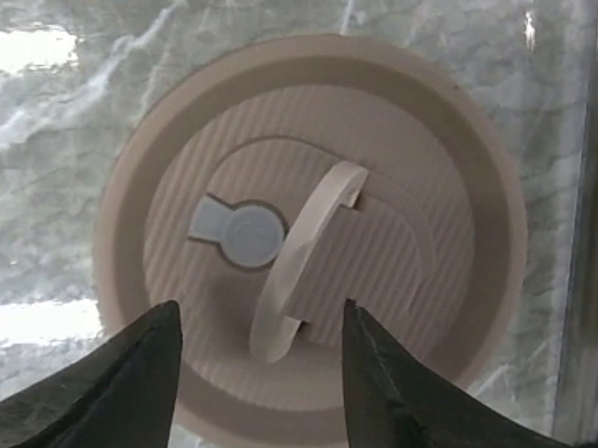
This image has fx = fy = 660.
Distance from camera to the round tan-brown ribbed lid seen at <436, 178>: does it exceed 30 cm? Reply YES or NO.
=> NO.
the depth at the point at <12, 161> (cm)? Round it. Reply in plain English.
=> The point at <12, 161> is at a depth of 17 cm.
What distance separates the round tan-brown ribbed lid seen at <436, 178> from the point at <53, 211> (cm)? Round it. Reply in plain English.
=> Measured point to point, the round tan-brown ribbed lid seen at <436, 178> and the point at <53, 211> are 10 cm apart.
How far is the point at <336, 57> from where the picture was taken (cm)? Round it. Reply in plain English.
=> The point at <336, 57> appears at a camera distance of 16 cm.
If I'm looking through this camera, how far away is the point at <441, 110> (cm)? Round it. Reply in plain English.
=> The camera sees the point at <441, 110> at a depth of 17 cm.
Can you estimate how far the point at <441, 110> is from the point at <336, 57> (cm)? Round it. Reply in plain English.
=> The point at <336, 57> and the point at <441, 110> are 3 cm apart.
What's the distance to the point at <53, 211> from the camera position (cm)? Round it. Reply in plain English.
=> The point at <53, 211> has a depth from the camera of 18 cm.
